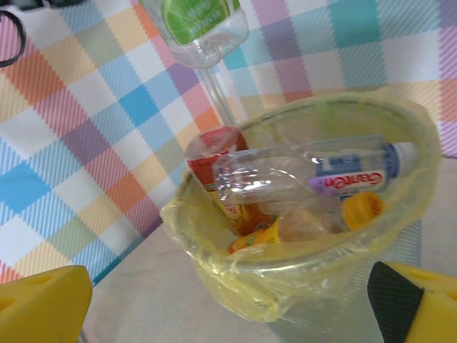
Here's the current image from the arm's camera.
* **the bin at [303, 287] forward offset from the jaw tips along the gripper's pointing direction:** 3.1 in
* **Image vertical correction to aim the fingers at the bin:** down
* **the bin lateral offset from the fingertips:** right: 2.2 in
